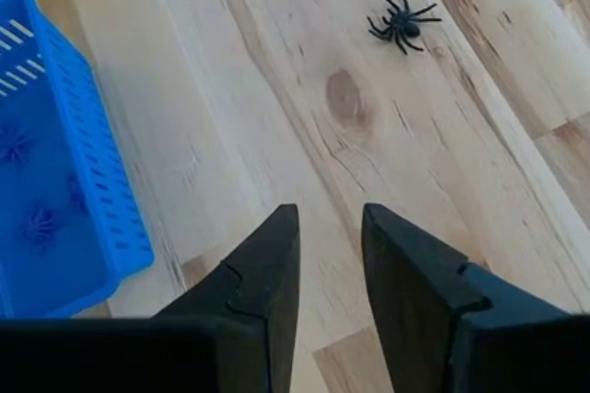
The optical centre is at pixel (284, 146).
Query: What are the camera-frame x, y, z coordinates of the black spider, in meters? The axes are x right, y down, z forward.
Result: (0.055, -0.061, 0.228)
